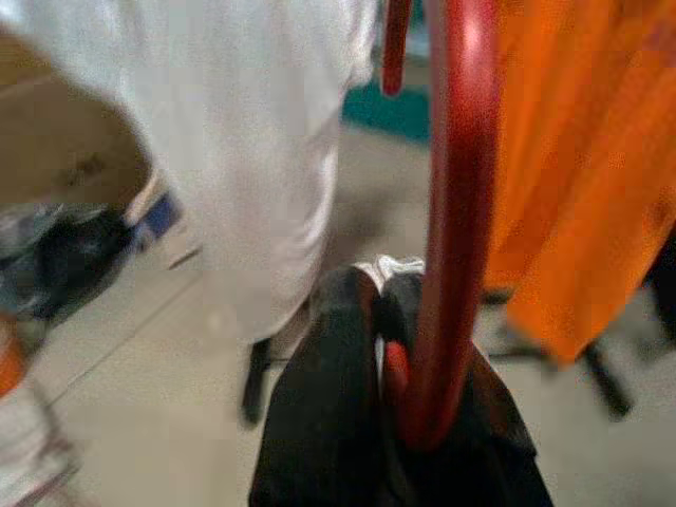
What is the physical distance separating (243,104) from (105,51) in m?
0.151

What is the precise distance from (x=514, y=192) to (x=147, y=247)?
2.792ft

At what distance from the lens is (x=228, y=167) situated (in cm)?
50.3

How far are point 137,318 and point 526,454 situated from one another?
98.4 cm

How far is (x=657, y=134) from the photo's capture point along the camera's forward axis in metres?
0.422

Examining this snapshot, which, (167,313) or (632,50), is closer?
(632,50)

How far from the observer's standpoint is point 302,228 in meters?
0.644

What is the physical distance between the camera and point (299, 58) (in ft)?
1.624

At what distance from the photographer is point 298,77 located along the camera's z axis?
506mm

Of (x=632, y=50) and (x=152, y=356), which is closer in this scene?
(x=632, y=50)

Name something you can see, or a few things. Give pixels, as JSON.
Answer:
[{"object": "red hanger", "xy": [450, 212]}]

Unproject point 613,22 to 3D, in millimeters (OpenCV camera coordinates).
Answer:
(276, -234, 436)

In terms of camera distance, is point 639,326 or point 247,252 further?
point 639,326

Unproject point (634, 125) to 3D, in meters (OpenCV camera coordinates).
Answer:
(0.300, -0.130, 0.438)

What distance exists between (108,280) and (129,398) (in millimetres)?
310

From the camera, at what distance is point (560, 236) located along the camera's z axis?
54.7 cm

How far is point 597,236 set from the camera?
50.8 centimetres

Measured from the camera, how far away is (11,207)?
0.899 m
